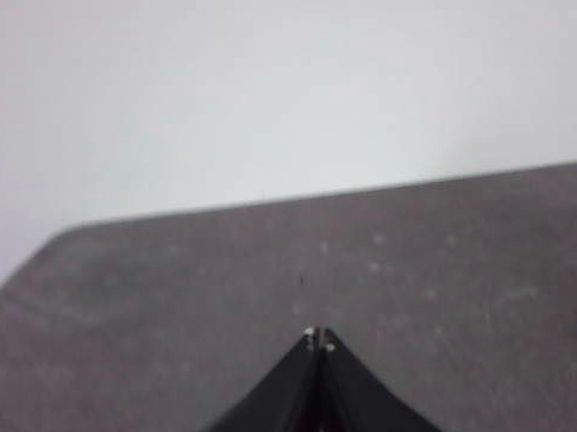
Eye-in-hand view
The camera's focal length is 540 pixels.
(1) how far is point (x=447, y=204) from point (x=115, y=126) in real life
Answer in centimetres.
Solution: I'd say 46.0 centimetres.
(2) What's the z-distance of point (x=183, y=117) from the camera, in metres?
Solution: 0.759 metres from the camera.
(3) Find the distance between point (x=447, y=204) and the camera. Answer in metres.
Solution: 0.702 metres from the camera.
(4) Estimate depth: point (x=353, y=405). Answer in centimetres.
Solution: Approximately 9.1 centimetres.
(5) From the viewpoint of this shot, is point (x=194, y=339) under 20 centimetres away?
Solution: No
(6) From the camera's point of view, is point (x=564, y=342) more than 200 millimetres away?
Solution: Yes
